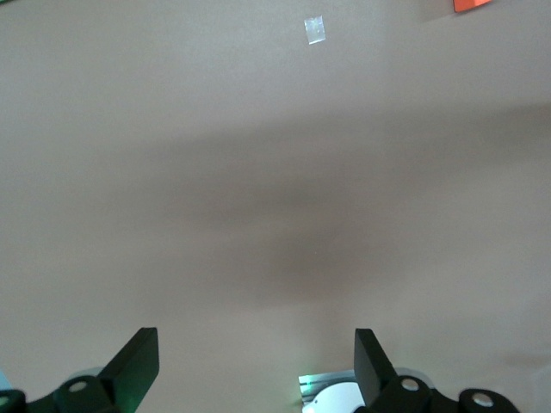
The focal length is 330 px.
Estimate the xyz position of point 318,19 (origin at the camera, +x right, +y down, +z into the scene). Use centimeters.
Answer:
(5.4, -25.4, 44.0)

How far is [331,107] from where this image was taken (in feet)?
1.593

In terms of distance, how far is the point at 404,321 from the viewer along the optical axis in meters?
0.650

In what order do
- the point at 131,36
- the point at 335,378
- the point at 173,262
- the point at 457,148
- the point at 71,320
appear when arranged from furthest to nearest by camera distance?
the point at 335,378 > the point at 71,320 > the point at 173,262 > the point at 457,148 > the point at 131,36

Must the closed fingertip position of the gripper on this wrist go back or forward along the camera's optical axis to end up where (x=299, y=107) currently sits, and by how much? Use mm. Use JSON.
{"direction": "forward", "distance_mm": 319}

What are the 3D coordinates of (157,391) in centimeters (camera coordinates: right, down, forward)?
(-25.3, 38.1, 69.6)

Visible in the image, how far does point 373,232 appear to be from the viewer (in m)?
0.570

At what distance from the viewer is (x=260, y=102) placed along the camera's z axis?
1.571ft

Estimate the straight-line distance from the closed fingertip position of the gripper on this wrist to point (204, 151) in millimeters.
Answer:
384

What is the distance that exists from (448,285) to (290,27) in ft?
1.711

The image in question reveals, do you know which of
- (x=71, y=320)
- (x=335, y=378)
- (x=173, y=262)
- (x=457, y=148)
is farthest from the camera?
(x=335, y=378)

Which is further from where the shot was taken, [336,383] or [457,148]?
[336,383]

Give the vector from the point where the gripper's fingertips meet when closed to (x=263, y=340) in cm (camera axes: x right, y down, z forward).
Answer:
(-1.8, 19.3, 49.0)

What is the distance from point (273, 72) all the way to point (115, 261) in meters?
0.406

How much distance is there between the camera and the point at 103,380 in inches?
4.42

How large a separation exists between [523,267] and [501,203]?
150 millimetres

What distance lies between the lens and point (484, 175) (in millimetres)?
538

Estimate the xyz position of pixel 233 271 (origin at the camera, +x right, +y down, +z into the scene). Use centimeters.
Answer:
(-7.8, 10.8, 58.9)

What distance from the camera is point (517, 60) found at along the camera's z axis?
0.472 meters

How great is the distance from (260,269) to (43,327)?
16.72 inches

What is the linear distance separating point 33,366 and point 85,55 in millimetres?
603

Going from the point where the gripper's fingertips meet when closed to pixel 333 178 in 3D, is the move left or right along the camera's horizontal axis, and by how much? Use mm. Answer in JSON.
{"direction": "right", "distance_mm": 98}

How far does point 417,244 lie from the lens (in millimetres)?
583

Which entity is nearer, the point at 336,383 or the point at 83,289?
the point at 83,289

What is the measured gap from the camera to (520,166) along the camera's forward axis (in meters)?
0.534

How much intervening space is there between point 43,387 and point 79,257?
1.101 ft

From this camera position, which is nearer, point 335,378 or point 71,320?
point 71,320
